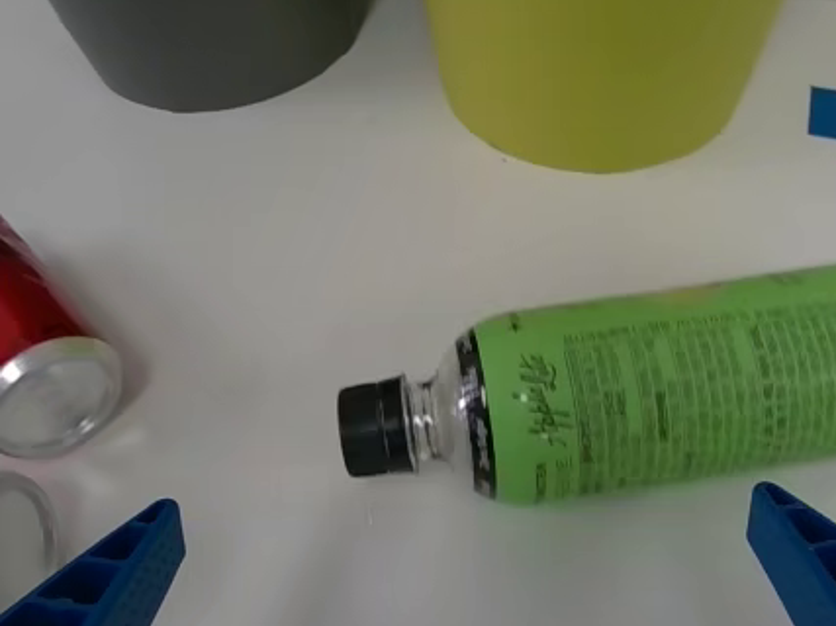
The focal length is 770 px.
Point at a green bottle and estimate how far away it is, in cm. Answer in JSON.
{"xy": [605, 396], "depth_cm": 22.2}
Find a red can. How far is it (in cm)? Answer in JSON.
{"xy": [53, 382], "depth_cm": 26.5}
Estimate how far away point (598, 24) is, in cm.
29.5
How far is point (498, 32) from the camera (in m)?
0.312
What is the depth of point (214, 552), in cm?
25.6
